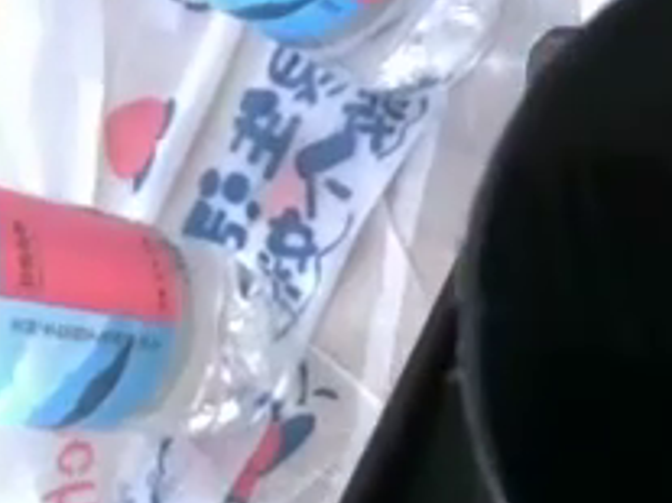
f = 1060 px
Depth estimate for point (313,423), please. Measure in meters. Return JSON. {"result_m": 0.319}
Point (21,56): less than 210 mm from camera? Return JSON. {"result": false}
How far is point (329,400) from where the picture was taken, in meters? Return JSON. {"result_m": 0.317}
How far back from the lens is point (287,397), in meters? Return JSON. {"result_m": 0.325}
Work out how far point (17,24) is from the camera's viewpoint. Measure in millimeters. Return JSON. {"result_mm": 357}
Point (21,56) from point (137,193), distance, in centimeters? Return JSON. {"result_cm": 5.2}
